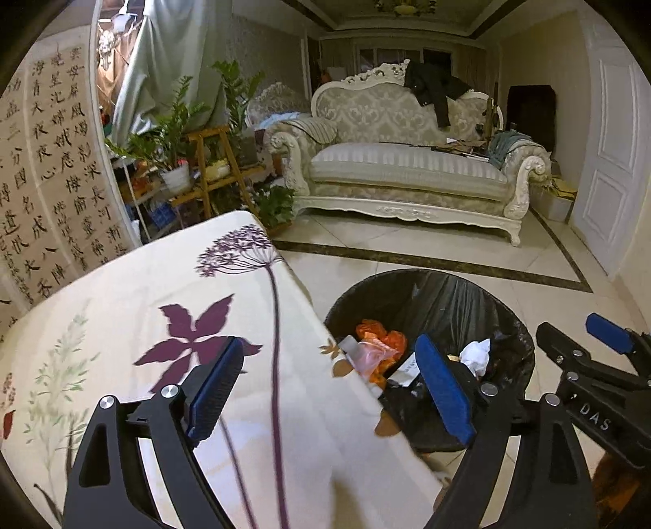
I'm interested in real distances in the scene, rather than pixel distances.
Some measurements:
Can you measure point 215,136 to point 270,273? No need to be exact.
112 cm
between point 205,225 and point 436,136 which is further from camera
Point 436,136
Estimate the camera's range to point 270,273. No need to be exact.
28 cm
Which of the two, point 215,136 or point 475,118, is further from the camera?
Point 475,118
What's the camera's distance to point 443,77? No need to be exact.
139 cm
